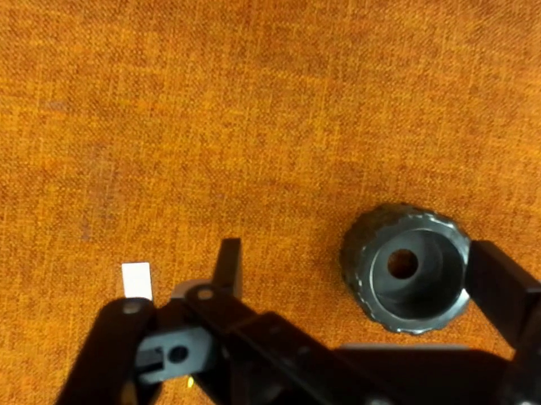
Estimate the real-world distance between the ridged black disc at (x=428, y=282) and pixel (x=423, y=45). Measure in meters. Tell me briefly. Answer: A string stretched from the ridged black disc at (x=428, y=282) to pixel (x=423, y=45) would measure 0.121m.
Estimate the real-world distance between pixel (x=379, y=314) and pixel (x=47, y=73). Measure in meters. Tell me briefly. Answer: A string stretched from pixel (x=379, y=314) to pixel (x=47, y=73) would measure 0.196m.
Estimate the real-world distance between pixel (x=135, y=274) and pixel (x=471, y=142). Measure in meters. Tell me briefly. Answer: A string stretched from pixel (x=135, y=274) to pixel (x=471, y=142) would measure 0.188m.
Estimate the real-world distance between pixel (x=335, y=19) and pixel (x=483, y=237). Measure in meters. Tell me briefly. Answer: A string stretched from pixel (x=335, y=19) to pixel (x=483, y=237) would measure 0.138m.
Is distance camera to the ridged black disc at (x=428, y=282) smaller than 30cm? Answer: yep
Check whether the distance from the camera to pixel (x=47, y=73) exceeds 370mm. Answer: nope
